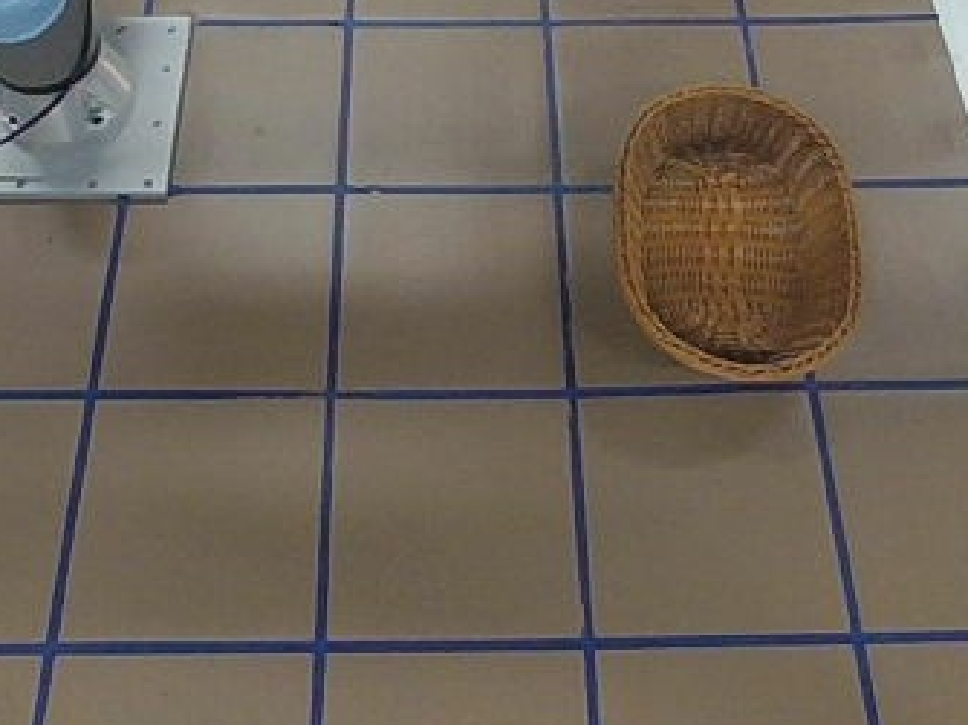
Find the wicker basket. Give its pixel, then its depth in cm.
(738, 223), 113.6 cm
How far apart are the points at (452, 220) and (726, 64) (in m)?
0.389
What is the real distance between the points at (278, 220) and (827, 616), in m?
0.668
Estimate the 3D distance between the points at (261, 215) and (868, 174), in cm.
67.4
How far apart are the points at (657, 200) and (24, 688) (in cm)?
77.1
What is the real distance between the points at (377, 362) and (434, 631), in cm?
26.7
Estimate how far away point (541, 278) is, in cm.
112.5
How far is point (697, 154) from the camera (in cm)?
118.4
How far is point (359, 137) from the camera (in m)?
1.219
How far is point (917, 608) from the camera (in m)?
0.958
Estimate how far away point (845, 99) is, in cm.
123.7
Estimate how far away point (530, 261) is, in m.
1.137
